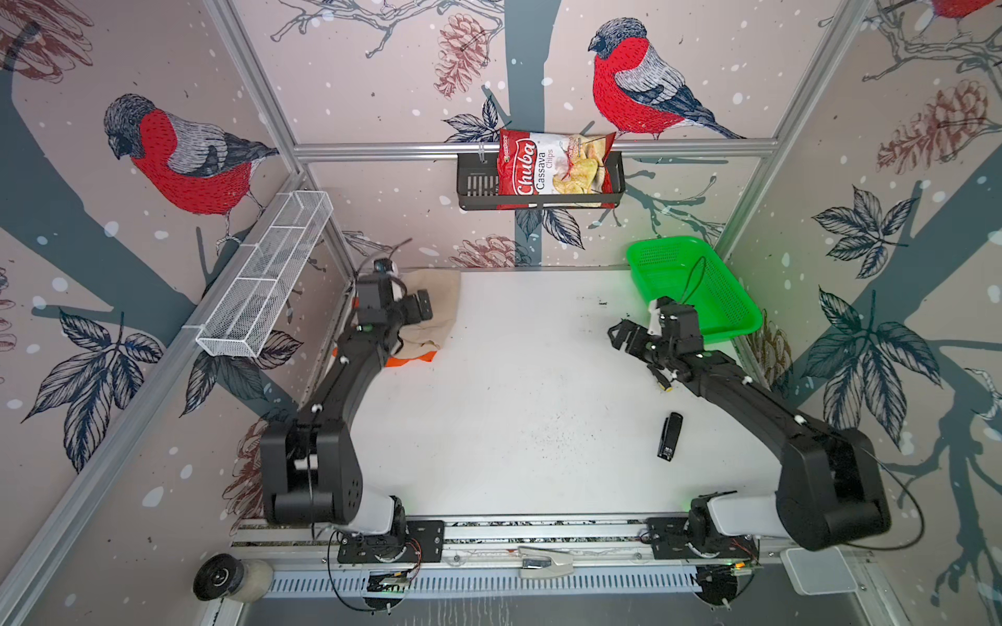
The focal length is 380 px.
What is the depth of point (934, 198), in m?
0.596
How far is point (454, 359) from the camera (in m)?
1.023
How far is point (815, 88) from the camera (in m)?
0.825
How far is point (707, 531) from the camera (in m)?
0.662
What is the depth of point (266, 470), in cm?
43.2
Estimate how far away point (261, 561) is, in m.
0.733
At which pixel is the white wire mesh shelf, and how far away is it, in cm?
(240, 324), 70.8 cm
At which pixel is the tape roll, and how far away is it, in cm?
(217, 576), 61.9 cm
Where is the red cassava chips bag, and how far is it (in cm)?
(536, 169), 89.3 cm
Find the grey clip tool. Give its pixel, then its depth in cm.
(536, 562), 70.8 cm
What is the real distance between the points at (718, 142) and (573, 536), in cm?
96.2
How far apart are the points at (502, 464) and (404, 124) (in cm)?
83.3
